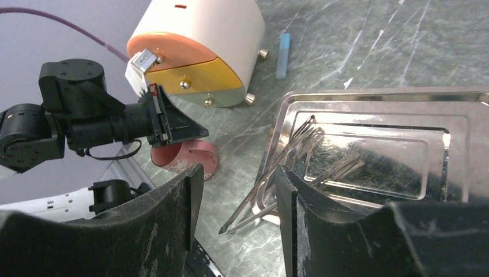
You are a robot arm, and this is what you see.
(1) What's the fingertip-to-target distance if the target is the blue stick? A rough figure will do.
Solution: ~441 millimetres
(2) Left or right of the claw is the tray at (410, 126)?
Solution: right
(3) How far from the camera would you say the tray is? A rough figure will do.
Solution: ~383 millimetres
